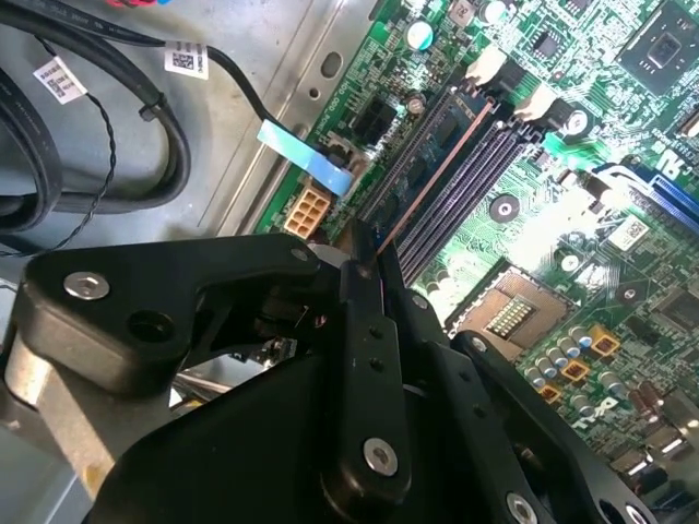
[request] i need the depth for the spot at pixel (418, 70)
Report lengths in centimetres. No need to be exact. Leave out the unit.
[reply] 15
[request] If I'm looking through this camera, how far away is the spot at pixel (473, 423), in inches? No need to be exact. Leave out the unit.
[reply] 3
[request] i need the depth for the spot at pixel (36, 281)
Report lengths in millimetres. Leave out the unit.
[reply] 65
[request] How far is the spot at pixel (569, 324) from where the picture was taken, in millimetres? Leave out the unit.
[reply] 199
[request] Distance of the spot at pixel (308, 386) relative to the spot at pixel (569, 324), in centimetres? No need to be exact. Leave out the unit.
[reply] 16
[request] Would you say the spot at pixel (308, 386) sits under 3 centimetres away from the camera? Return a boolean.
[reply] false
